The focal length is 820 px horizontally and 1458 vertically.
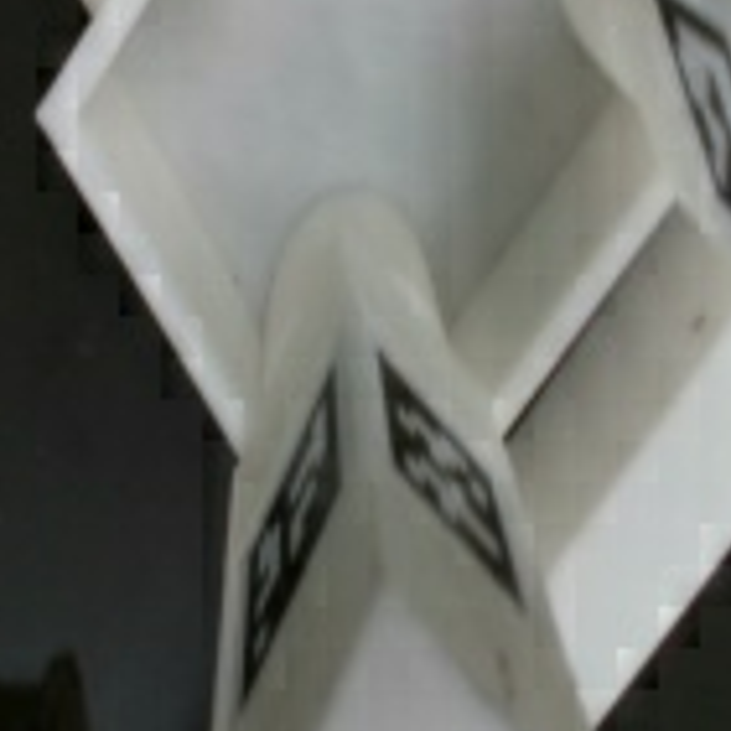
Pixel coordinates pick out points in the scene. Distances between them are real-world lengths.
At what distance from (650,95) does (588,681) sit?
61mm

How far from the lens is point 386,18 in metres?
0.148

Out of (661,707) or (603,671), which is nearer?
(603,671)

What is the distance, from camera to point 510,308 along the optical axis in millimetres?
147

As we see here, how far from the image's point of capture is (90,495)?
0.165m

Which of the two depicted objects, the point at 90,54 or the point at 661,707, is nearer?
the point at 90,54

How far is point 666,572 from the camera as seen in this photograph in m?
0.145

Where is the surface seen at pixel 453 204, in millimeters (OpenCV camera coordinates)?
(17, -17, 157)

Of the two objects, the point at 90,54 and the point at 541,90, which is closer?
the point at 90,54

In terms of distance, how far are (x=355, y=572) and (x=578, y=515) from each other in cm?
7.5

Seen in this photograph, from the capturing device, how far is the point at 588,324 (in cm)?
16.2

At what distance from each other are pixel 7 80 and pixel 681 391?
121 mm

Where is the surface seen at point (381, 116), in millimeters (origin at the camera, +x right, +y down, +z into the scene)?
(3, -26, 152)

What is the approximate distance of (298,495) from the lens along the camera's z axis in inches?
4.13

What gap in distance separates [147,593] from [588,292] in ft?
0.314

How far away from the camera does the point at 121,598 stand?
0.171 meters

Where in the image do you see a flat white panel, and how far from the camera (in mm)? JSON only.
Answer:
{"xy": [360, 23], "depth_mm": 148}

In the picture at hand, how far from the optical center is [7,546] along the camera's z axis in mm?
166
